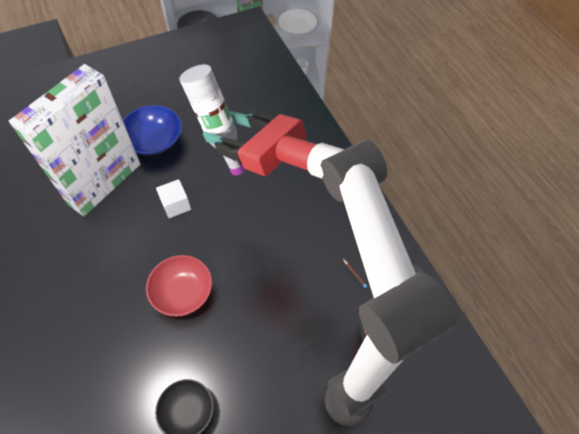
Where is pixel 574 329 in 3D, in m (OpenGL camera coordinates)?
(1.185, -0.469, -2.024)

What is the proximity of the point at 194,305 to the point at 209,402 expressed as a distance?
0.213 metres

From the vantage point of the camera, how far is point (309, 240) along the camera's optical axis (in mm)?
1170

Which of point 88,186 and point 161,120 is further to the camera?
point 161,120

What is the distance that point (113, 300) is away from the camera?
1085 mm

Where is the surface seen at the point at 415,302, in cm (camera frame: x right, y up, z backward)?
(13.1, -8.9, -50.5)

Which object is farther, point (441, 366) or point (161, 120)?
point (161, 120)

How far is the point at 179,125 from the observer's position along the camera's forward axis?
50.99 inches

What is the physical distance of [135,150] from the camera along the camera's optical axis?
124.3cm

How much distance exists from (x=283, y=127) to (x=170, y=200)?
0.428 metres

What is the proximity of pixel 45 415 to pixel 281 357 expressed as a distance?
0.480 metres

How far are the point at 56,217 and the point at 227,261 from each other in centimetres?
44.2

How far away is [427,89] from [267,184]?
70.83 inches

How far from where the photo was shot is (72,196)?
1.123m

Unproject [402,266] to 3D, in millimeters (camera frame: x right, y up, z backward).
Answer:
(129, -56, -556)

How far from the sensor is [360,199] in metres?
0.657

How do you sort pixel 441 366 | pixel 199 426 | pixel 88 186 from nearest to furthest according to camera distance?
1. pixel 199 426
2. pixel 441 366
3. pixel 88 186

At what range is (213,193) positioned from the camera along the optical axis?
4.049 ft

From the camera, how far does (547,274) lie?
215.0 cm

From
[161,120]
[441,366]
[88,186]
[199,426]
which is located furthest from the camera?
[161,120]

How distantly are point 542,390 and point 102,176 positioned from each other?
1786 mm

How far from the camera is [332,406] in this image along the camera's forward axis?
3.103ft

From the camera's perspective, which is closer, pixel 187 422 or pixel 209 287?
pixel 187 422
